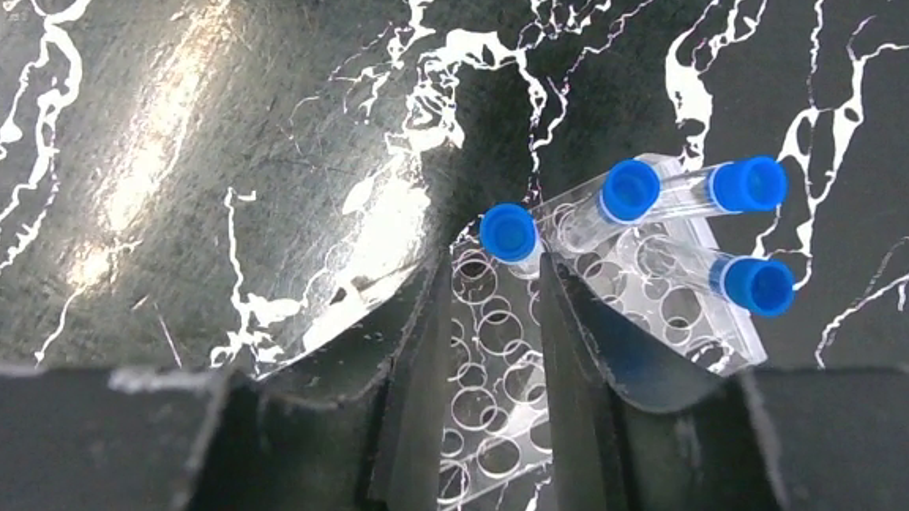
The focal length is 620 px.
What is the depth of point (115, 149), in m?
0.22
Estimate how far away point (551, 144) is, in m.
0.23
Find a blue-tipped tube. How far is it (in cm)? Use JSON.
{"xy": [745, 185], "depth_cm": 14.1}
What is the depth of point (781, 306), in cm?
14.4
